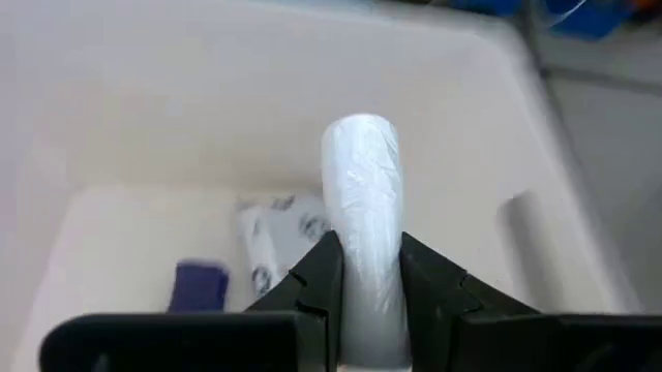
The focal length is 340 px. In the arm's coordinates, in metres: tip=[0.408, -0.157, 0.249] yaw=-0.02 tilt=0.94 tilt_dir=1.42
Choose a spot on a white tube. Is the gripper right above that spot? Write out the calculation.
White tube: pixel (361, 211)
Where the gripper would land: (365, 243)
Gap right in the image ≈ -0.006 m
Gap up in the image ≈ 0.002 m
Image right, in the arm's axes = (cos(yaw), sin(yaw)) = (cos(-0.02), sin(-0.02)) = (1.000, -0.020)
Image up, in the arm's axes = (-sin(yaw), cos(yaw)) = (0.020, 1.000)
Move = gap right * image right + gap up * image up = -0.006 * (1.000, -0.020) + 0.002 * (0.020, 1.000) = (-0.006, 0.002) m
New position = tip + move = (0.408, -0.157) + (-0.006, 0.002) = (0.402, -0.155) m
Distance to move = sqrt((-0.006)^2 + 0.002^2) = 0.006 m
Lined up (within 0.02 m)? 0.006 < 0.02, so yes
